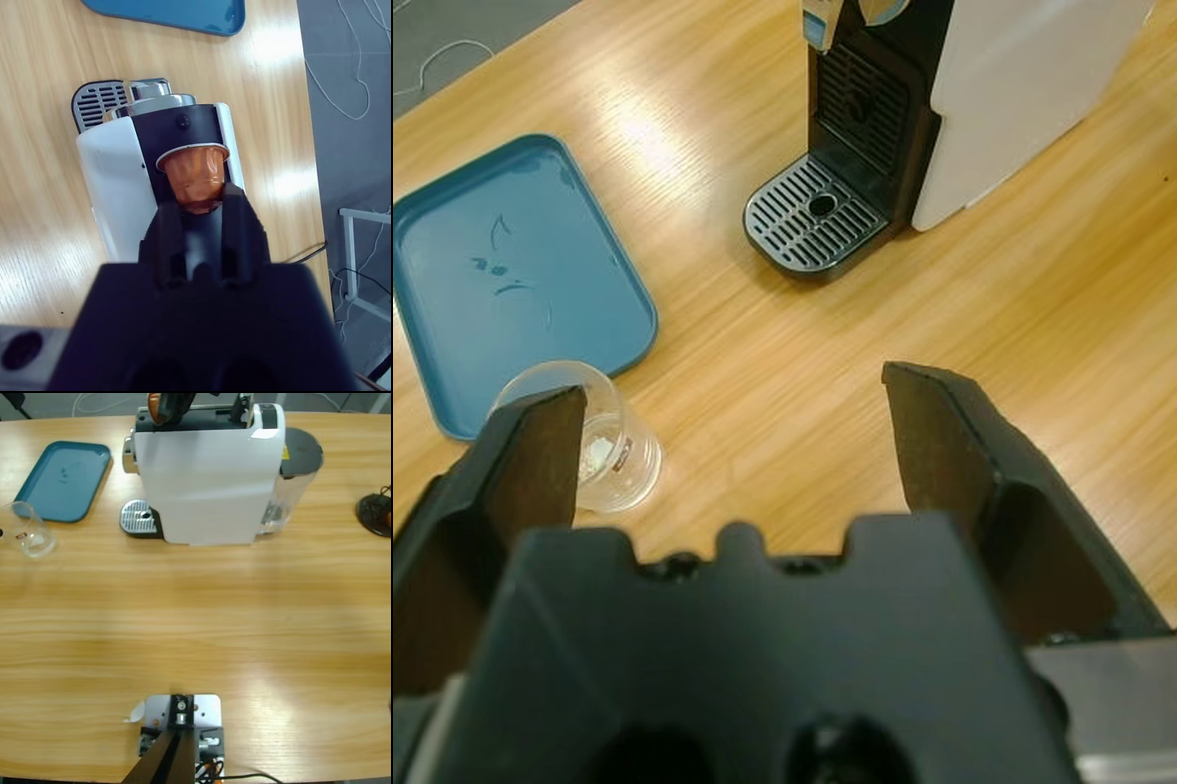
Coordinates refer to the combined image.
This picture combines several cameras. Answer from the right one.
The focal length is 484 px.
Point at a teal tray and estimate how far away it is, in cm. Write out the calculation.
Position in the image: (513, 270)
Edges: (404, 330), (614, 234)
Apparent size = sqrt((614 - 404)^2 + (330 - 234)^2) = 231 px
Physical size ≈ 17.2 cm
Depth = focal length * physical size / apparent size = 484 * 17.2 / 231 = 36.0 cm
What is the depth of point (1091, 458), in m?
0.284
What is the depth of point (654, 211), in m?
0.378
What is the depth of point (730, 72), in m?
0.414
